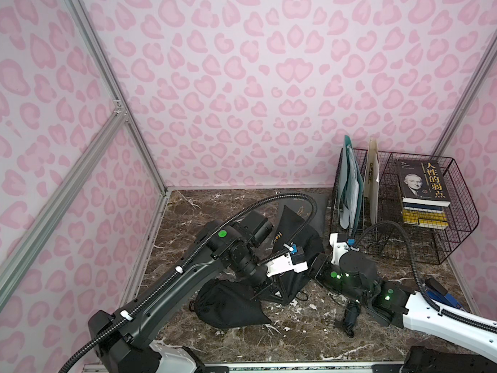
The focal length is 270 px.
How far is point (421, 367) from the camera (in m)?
0.633
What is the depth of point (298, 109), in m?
0.994
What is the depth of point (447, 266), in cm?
97.8
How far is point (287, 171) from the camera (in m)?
1.214
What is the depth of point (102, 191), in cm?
87.3
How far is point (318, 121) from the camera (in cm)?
103.1
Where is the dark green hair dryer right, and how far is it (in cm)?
(352, 308), 84.8 cm
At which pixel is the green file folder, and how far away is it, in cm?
(352, 207), 92.0 cm
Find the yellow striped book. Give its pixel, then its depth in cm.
(431, 215), 97.5 cm
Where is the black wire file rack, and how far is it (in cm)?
(402, 196), 89.3 cm
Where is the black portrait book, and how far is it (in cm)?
(422, 181), 94.1 cm
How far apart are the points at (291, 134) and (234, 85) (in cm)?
27.9
